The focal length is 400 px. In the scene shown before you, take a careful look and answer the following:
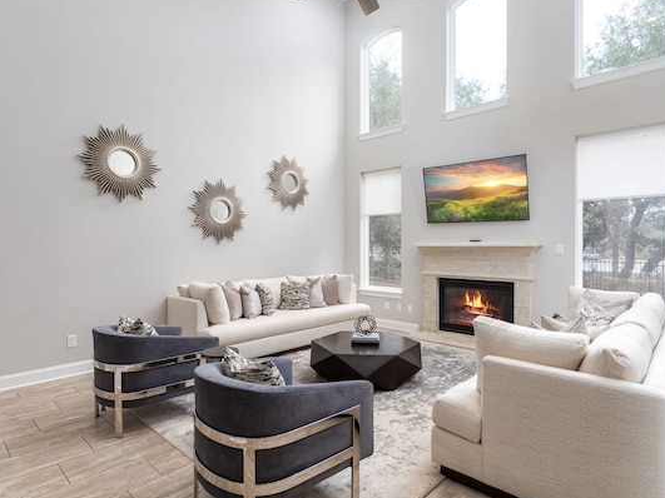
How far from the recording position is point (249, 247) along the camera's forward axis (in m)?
5.87

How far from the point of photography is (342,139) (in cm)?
725

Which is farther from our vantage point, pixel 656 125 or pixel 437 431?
pixel 656 125

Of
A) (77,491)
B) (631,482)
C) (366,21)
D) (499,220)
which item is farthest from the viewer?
(366,21)

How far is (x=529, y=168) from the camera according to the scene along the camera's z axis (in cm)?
510

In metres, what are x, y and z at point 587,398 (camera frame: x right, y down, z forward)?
(1.13, 0.66, 1.73)

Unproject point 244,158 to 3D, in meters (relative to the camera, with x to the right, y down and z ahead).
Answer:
(-1.27, -1.31, 5.81)

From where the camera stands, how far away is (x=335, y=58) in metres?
7.10

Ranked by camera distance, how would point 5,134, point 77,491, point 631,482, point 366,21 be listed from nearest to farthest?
point 631,482
point 77,491
point 5,134
point 366,21

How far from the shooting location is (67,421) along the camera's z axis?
3.16 m

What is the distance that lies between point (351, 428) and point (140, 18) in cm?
513

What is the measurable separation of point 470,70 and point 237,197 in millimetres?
3831

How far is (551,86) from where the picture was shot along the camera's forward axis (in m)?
4.90

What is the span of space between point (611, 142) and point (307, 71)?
4520 mm

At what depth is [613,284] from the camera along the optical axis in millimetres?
4525

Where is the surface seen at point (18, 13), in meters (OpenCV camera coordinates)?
(-3.04, -2.29, 3.94)

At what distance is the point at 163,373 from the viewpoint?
3095mm

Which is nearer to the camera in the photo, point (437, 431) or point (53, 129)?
point (437, 431)

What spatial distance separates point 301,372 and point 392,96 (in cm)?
480

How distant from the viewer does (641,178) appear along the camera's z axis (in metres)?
4.30

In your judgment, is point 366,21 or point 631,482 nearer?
point 631,482

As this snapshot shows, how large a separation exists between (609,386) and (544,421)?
0.34 meters

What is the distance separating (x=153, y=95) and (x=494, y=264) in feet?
15.9
